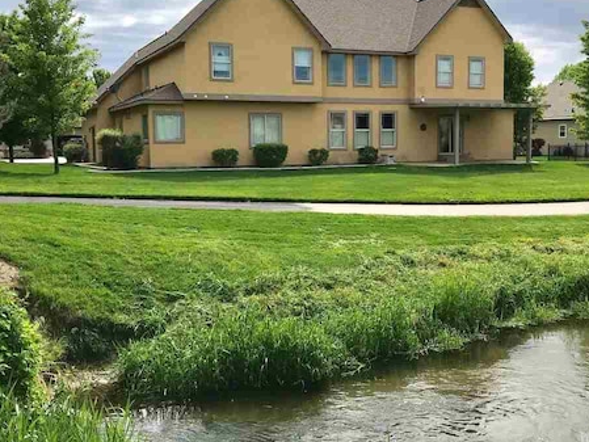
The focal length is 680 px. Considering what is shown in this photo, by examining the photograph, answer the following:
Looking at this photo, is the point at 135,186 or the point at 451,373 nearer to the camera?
the point at 451,373

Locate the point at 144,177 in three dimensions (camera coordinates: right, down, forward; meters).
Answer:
(-5.16, -1.50, 23.60)

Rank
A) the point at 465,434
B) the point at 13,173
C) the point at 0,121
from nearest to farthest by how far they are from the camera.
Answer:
the point at 465,434 → the point at 13,173 → the point at 0,121

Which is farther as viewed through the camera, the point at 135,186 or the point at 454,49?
the point at 454,49

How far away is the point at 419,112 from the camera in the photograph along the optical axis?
32.7 meters

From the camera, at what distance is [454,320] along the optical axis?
951 centimetres

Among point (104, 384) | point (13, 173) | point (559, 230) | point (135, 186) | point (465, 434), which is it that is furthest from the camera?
point (13, 173)

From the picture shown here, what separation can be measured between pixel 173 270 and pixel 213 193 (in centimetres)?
812

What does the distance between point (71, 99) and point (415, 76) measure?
15.4 m

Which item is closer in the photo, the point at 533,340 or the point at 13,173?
the point at 533,340

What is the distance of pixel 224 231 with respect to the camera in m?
12.7

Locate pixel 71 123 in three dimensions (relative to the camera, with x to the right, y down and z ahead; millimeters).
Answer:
(-9035, -3947, 27694)

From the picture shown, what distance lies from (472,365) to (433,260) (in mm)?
3577

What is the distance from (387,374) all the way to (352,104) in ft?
79.8

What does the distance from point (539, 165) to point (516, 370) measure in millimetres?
25193

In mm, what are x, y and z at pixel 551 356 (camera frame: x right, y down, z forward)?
(3227, 1692, 8540)

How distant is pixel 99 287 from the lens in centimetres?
942

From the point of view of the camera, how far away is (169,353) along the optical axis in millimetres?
7799

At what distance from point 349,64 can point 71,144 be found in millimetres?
19350

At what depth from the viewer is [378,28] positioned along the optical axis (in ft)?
107

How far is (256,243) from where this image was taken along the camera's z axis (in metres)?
12.0

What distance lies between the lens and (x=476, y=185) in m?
21.6

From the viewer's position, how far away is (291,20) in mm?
29099
